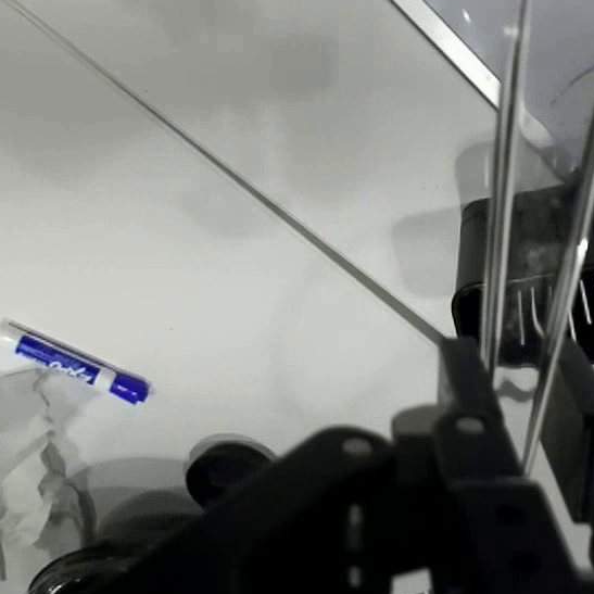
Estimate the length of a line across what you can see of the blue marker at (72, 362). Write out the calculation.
Actual span ~ 12.3 cm
Edges: (0, 331), (146, 395)
Span in pixels = sqrt((146 - 0)**2 + (395 - 331)**2) = 159 px
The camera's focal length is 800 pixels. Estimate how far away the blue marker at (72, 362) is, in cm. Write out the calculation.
Distance = focal length * actual span / span in pixels = 800 * 12.3 / 159 = 61.9 cm
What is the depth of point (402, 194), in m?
0.518
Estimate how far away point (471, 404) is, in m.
0.137
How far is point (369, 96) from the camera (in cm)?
48.2
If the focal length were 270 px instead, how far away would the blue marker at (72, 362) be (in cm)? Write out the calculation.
Distance = focal length * actual span / span in pixels = 270 * 12.3 / 159 = 20.9 cm
